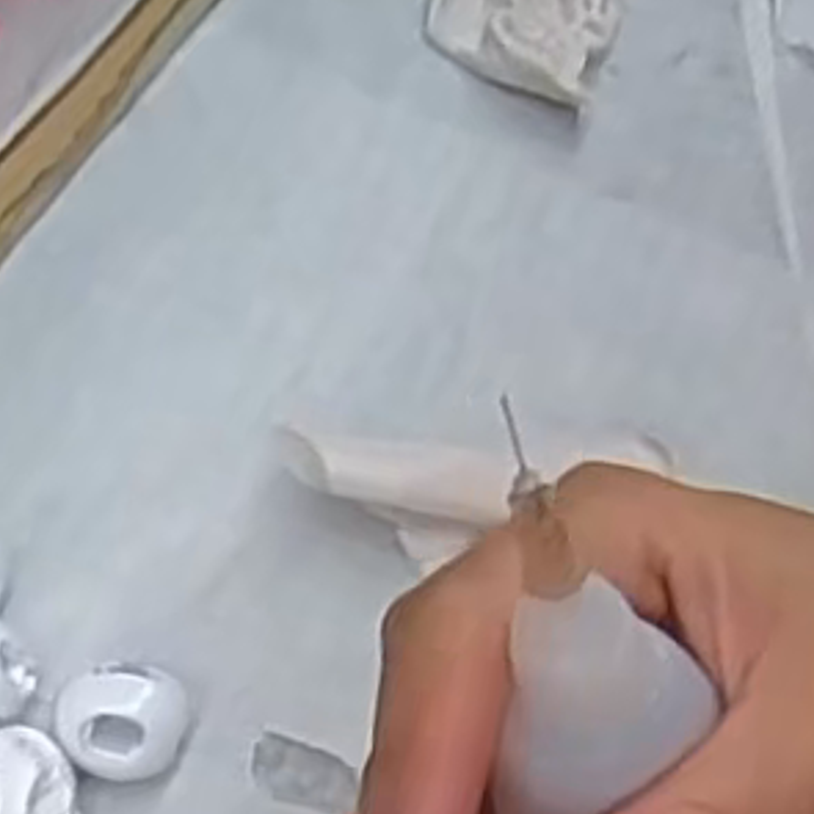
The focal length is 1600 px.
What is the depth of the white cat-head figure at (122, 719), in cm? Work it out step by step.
Edge pixels: (52, 721), (192, 721)
Actual size ~ 2.7 cm
Apparent size = 192 - 52 = 140 px
Distance = focal length * actual size / apparent size = 1600 * 2.7 / 140 = 30.9 cm
